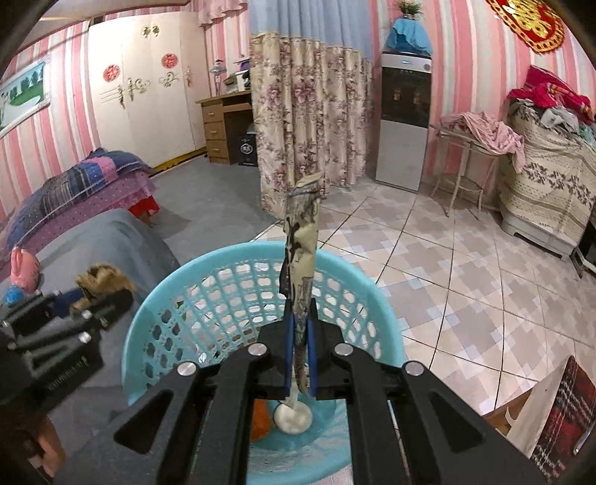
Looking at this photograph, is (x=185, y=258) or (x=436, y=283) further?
(x=185, y=258)

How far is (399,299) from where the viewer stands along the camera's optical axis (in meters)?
0.79

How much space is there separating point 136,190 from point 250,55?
0.94 m

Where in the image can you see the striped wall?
(465, 74)

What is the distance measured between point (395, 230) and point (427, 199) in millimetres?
558

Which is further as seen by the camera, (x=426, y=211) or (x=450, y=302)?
(x=426, y=211)

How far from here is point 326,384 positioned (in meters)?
0.06

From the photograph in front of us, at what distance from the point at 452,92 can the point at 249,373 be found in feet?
6.59

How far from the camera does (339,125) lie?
1.20m

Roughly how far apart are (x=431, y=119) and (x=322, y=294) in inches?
66.52

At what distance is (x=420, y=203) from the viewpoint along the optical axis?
4.580 feet

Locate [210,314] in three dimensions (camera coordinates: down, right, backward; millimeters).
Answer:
(94, -120, -286)

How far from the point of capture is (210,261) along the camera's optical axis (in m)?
0.26

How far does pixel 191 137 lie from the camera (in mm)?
2509

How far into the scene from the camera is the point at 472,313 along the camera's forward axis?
26.99 inches

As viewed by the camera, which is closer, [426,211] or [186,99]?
[426,211]

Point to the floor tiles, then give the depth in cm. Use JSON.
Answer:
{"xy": [447, 261], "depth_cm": 93.2}

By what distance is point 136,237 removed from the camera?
1.184ft

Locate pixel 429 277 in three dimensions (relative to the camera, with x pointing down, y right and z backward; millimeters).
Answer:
(139, 562, -869)
